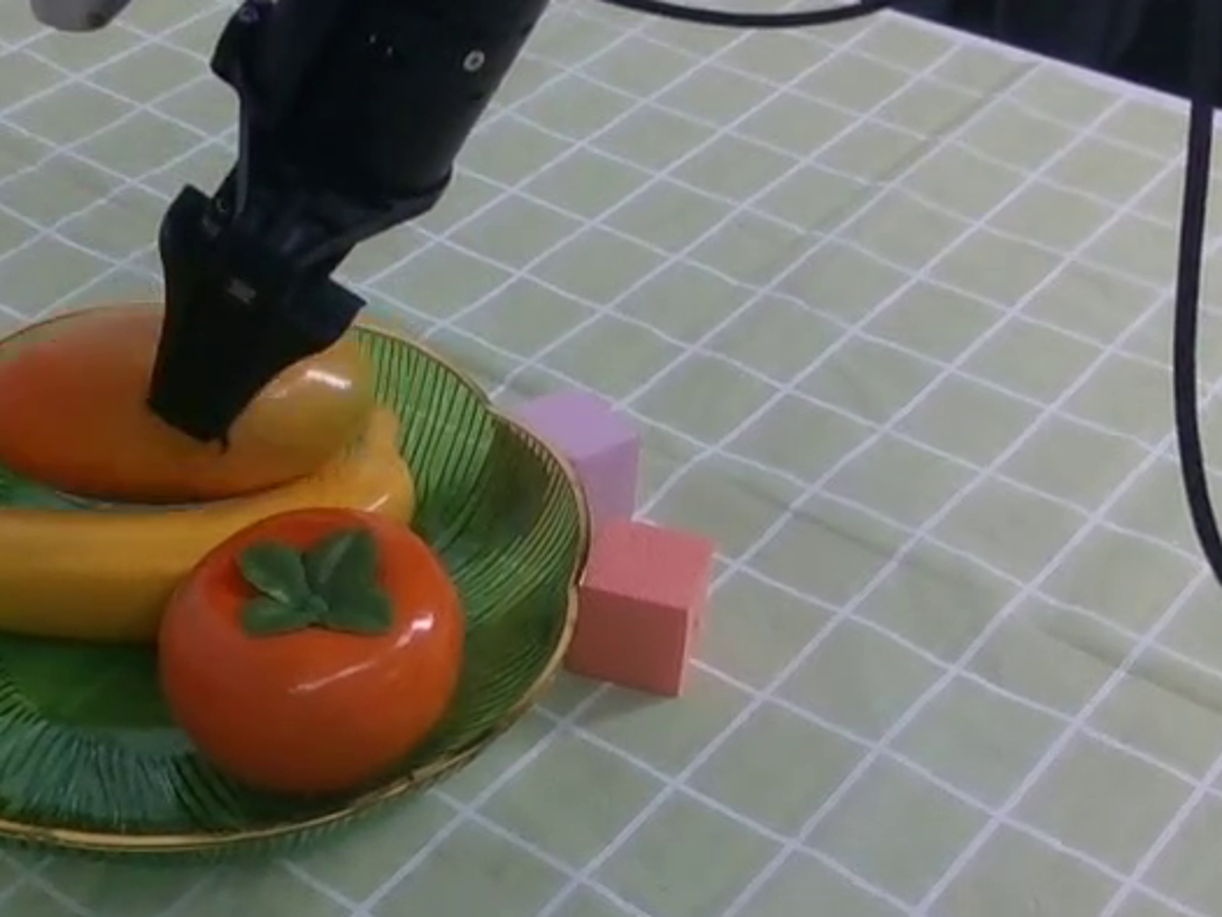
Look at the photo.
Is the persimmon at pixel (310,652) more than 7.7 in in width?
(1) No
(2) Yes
(1) No

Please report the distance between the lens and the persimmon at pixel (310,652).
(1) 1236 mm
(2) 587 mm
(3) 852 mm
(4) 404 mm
(2) 587 mm

